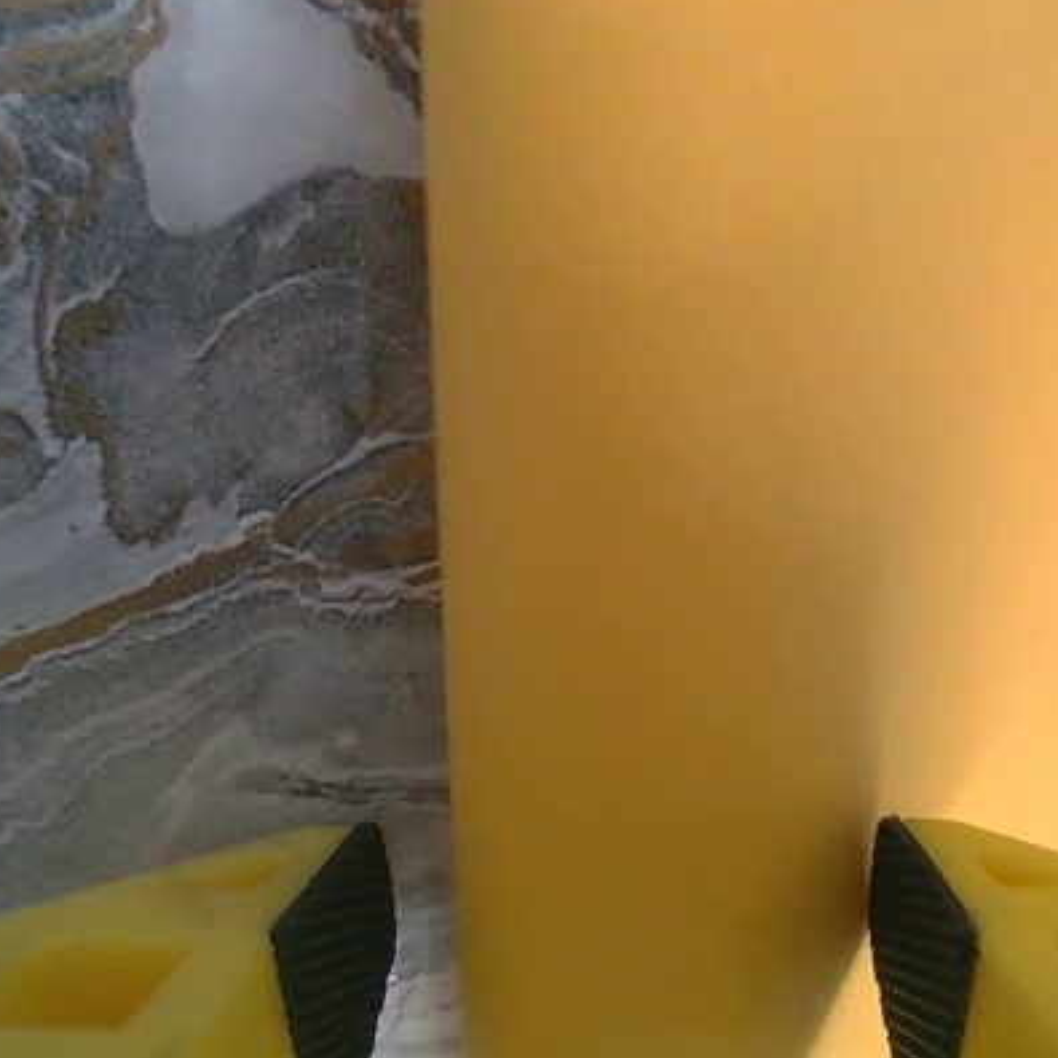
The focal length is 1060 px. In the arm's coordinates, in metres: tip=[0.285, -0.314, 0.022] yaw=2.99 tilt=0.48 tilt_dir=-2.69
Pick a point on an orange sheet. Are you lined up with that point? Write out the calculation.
Orange sheet: at (818, 124)
Spot straight below the gripper: (627, 876)
Gap right in the image ≈ 0.016 m
Gap up in the image ≈ 0.064 m
Image right, in the arm's axes = (cos(yaw), sin(yaw)) = (cos(2.99), sin(2.99)) = (-0.989, 0.151)
Image up, in the arm's axes = (-sin(yaw), cos(yaw)) = (-0.151, -0.989)
Move = gap right × image right + gap up × image up = 0.016 × (-0.989, 0.151) + 0.064 × (-0.151, -0.989) = (-0.025, -0.061) m
Goal = tip + move = (0.285, -0.314) + (-0.025, -0.061) = (0.260, -0.375) m
Length of the move = √((-0.025)² + (-0.061)²) = 0.066 m
Lined up (within 0.02 m)? 0.066 ≥ 0.02, so no
